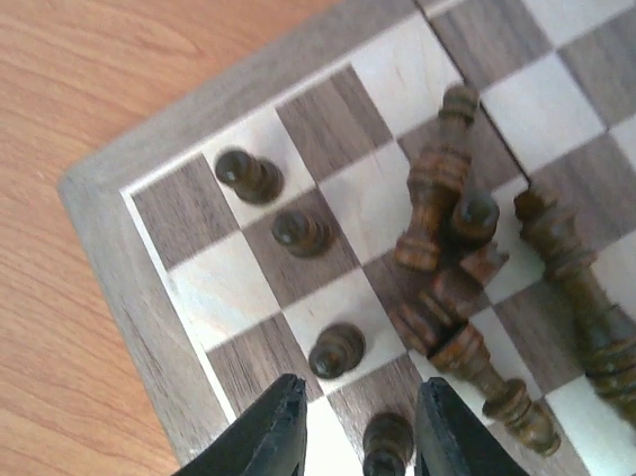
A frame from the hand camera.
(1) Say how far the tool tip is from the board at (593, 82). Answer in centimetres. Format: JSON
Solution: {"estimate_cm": 11.8}
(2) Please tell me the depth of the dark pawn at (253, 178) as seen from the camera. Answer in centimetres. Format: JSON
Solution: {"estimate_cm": 12.8}
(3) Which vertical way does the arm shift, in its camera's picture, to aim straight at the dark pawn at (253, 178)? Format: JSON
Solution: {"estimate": "up"}
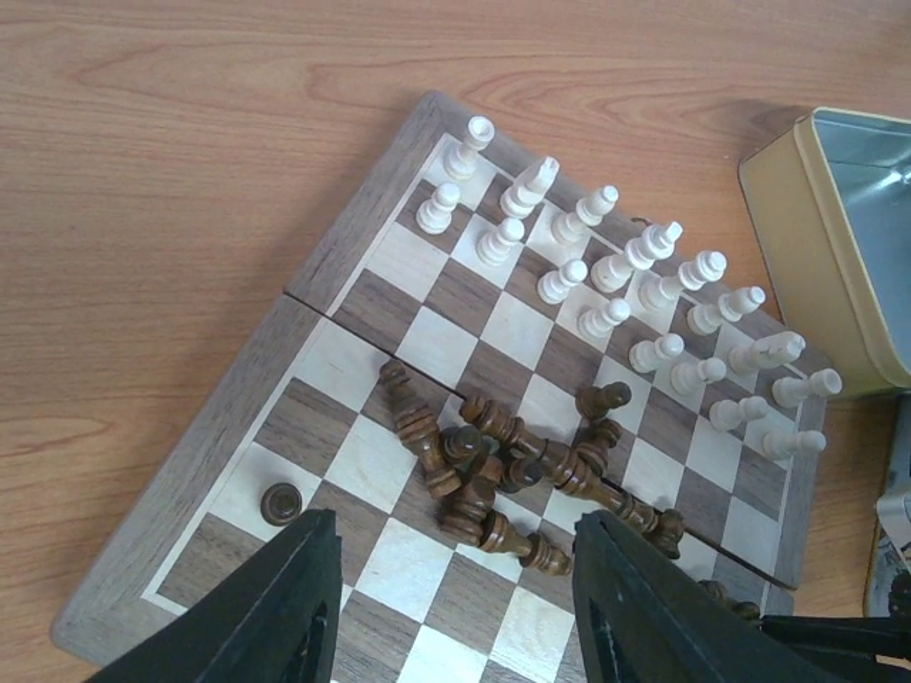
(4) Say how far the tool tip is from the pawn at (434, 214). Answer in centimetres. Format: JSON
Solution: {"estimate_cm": 18.8}
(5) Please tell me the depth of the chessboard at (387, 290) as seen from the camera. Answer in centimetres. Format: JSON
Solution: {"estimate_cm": 25.0}
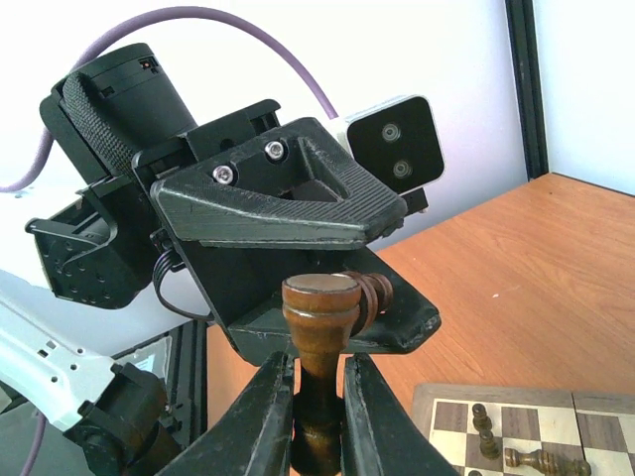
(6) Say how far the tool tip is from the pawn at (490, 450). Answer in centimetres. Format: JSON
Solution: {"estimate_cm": 30.6}
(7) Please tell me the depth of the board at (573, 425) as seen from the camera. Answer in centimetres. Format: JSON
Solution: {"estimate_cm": 32.5}
